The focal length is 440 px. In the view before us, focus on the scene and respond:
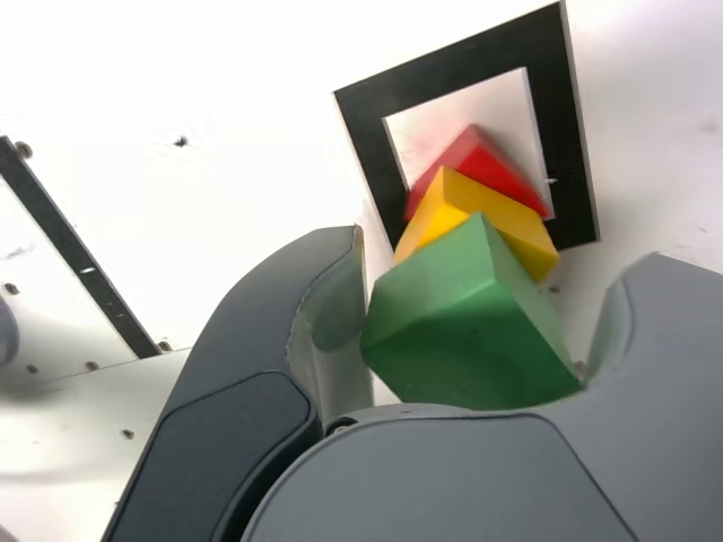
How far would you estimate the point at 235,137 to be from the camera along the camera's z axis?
21.1 centimetres

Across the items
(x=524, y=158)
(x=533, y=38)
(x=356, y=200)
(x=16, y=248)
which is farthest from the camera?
(x=16, y=248)

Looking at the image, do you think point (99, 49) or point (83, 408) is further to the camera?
point (83, 408)

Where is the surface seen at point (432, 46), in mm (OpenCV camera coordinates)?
(31, -93, 181)

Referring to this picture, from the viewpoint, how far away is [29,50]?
0.673 ft

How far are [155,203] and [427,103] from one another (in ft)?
0.492

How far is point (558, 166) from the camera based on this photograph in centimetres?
19.7

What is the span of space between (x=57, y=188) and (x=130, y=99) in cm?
7.2

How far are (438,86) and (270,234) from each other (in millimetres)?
110

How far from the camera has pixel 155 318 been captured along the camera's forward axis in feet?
0.899

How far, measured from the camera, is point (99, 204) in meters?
0.240

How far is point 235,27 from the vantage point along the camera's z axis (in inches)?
7.40

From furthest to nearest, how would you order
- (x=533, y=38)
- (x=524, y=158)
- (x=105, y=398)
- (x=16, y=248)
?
(x=105, y=398)
(x=16, y=248)
(x=524, y=158)
(x=533, y=38)

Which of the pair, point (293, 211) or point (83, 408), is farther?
point (83, 408)

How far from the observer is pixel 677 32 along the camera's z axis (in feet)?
0.550

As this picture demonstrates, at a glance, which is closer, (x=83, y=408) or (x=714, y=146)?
(x=714, y=146)

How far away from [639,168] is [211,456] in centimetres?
20.8

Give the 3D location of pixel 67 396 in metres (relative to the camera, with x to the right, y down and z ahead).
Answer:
(-0.215, 0.093, 0.324)

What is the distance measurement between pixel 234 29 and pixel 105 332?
0.206 metres

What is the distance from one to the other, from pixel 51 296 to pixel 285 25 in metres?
0.223

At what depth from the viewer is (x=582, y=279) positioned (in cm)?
22.2

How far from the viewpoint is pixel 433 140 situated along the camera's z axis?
0.199 m

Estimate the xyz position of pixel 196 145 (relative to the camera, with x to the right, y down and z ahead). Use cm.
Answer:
(-8.0, -6.2, 21.6)
